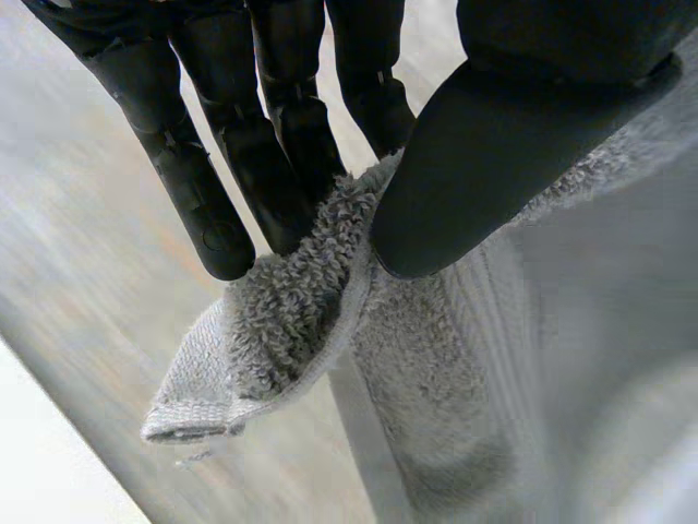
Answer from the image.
Q1. How far is the point at column 237, row 447 from me, looking through this camera? Answer in a sentence.
A1. Relative to the camera, the point at column 237, row 447 sits at a depth of 0.517 m.

Q2. depth from camera for the point at column 302, row 428
Answer in a sentence.
A2. The distance from the camera to the point at column 302, row 428 comes out to 0.517 m.

Q3. Tell me the distance from the camera to the point at column 292, row 507. Answer in a sentence.
A3. Along the camera's viewing axis, the point at column 292, row 507 is 0.504 m out.

Q4. The point at column 239, row 472 is how far from the camera? Answer in a sentence.
A4. The estimated depth of the point at column 239, row 472 from the camera is 0.514 m.

Q5. I want to know how far the point at column 292, row 507 is from the point at column 194, row 491. Answer in a sentence.
A5. Measured in 3D, the distance from the point at column 292, row 507 to the point at column 194, row 491 is 0.121 m.

Q6. what depth is the point at column 204, row 497 at
Answer in a sentence.
A6. The point at column 204, row 497 sits 0.512 m from the camera.

